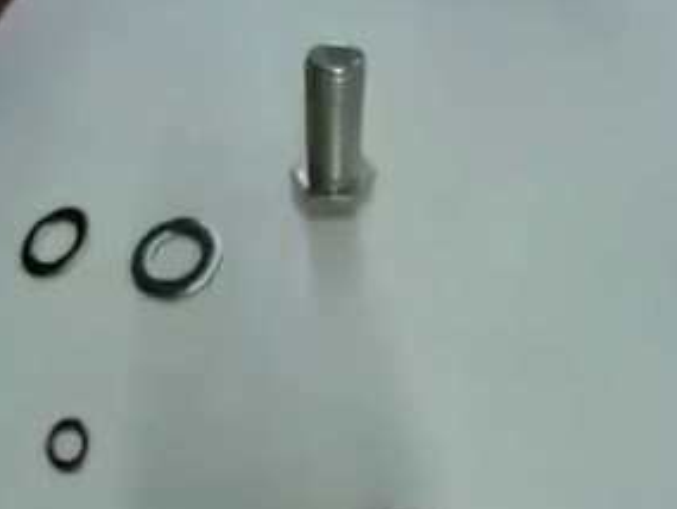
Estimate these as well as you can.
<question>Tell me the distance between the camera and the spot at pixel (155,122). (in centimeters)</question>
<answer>23.3 cm.</answer>
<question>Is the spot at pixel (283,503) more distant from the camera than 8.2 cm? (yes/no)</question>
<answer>Yes.</answer>
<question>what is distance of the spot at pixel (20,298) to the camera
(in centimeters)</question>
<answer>18.0 cm.</answer>
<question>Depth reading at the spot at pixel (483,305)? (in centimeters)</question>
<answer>17.7 cm.</answer>
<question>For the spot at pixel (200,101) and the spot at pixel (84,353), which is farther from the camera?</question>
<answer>The spot at pixel (200,101).</answer>
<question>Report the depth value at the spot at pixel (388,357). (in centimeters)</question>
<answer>16.5 cm.</answer>
